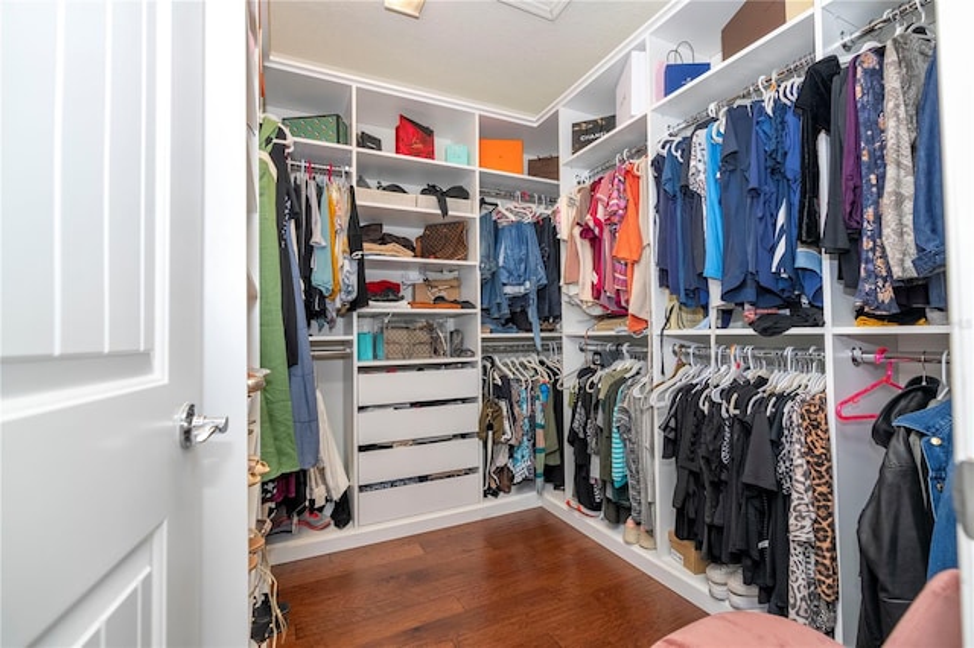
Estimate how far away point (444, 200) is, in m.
2.596
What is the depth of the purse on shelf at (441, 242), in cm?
260.4
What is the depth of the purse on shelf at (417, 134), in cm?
254.7
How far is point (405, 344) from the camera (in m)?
2.430
